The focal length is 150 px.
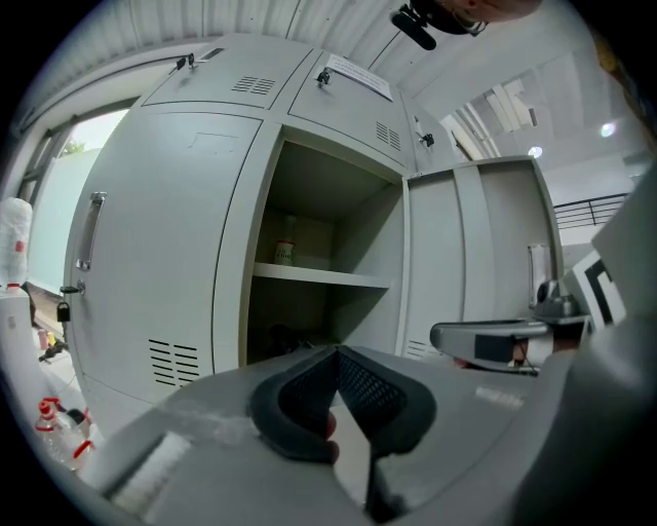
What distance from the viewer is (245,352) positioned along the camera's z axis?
16.6 centimetres

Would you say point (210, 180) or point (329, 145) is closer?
point (210, 180)

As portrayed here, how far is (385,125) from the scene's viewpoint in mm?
272

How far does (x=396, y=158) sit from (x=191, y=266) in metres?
0.390

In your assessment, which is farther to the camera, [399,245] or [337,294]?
[337,294]

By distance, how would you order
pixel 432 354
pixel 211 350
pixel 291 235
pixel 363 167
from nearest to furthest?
pixel 211 350
pixel 432 354
pixel 363 167
pixel 291 235

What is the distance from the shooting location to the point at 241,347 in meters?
0.155

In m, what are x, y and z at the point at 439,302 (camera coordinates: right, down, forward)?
(0.175, 0.061, 0.215)

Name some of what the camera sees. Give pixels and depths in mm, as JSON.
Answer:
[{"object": "small jar", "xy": [282, 251], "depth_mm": 489}]

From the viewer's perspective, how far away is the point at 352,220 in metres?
0.491

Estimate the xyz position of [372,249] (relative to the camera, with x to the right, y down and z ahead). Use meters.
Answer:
(0.107, -0.039, 0.389)

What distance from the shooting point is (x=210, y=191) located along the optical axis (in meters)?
0.145

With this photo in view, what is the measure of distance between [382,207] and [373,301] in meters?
0.232

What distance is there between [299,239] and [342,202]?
22.0 centimetres

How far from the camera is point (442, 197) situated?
0.227 m

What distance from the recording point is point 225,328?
0.470ft

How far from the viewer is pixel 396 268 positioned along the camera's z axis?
30.6cm

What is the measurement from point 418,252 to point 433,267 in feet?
0.128
